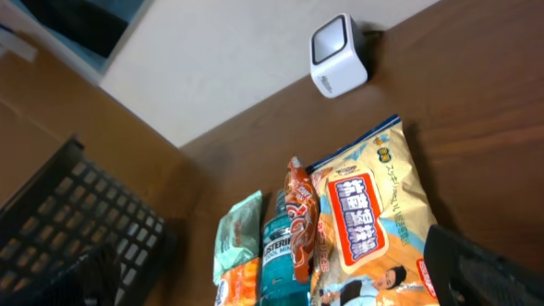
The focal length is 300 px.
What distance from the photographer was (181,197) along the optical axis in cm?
74.6

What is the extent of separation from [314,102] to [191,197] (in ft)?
1.169

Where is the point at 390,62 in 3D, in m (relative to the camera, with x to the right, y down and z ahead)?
(0.185, -0.142, 0.471)

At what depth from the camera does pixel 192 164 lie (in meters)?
0.855

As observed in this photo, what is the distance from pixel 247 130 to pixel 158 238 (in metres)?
0.307

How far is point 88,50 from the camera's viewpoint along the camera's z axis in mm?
891

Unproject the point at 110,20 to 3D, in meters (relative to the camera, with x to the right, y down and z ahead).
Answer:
(-0.433, -0.354, 0.779)

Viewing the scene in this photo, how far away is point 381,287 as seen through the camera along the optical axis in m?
0.215

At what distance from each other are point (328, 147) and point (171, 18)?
1.654ft

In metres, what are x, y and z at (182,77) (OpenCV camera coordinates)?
(-0.250, -0.211, 0.824)

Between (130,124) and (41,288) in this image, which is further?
(130,124)

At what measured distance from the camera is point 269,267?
1.039ft

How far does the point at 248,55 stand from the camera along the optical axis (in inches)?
27.26

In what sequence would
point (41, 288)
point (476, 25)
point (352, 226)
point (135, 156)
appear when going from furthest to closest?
point (135, 156) → point (476, 25) → point (352, 226) → point (41, 288)

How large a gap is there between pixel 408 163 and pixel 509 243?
0.307 feet

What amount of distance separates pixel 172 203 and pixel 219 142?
7.84 inches

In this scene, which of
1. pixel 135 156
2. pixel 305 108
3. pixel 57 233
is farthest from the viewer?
pixel 135 156

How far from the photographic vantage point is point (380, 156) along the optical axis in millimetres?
291

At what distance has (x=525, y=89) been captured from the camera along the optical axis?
0.280 m

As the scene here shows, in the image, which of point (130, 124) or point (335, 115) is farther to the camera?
point (130, 124)

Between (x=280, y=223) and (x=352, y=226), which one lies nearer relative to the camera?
(x=352, y=226)

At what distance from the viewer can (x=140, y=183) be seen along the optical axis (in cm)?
100.0

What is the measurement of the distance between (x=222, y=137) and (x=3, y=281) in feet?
1.742
